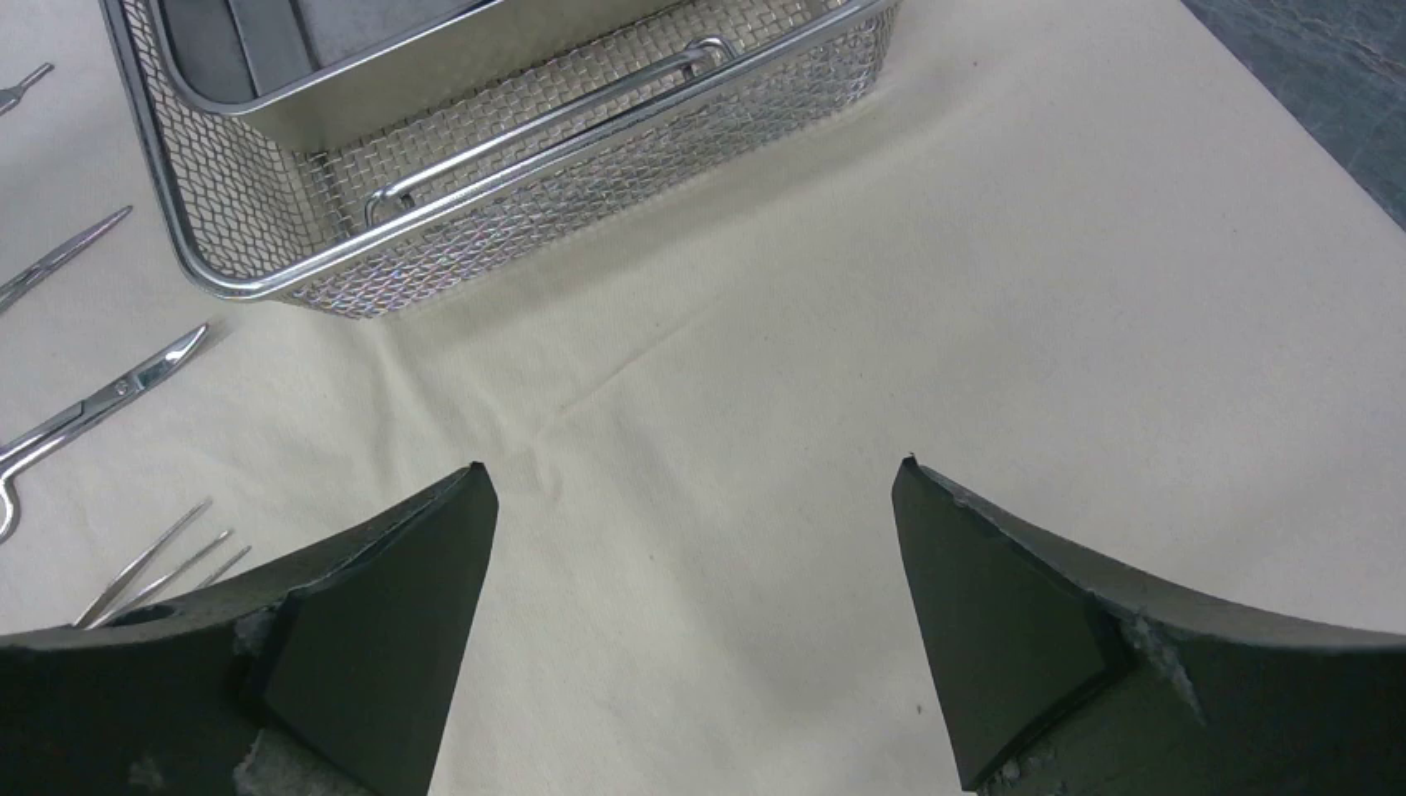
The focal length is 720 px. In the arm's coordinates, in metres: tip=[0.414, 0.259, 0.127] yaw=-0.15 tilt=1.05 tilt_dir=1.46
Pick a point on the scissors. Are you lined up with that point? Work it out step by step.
Scissors: pixel (153, 372)
Where the gripper would land if lowered vertically: (717, 496)
Error right in the picture: about -0.231 m
Error up in the picture: about 0.050 m
Picture right, in the arm's axes = (cos(yaw), sin(yaw)) = (cos(-0.15), sin(-0.15)) = (0.989, -0.149)
Picture up, in the arm's axes = (-sin(yaw), cos(yaw)) = (0.149, 0.989)
Move = error right * picture right + error up * picture up = -0.231 * (0.989, -0.149) + 0.050 * (0.149, 0.989) = (-0.221, 0.084) m
New position = tip + move = (0.414, 0.259) + (-0.221, 0.084) = (0.193, 0.343) m
Length of the move = sqrt((-0.221)^2 + 0.084^2) = 0.236 m
Lined up (within 0.02 m)? 0.236 >= 0.02, so no
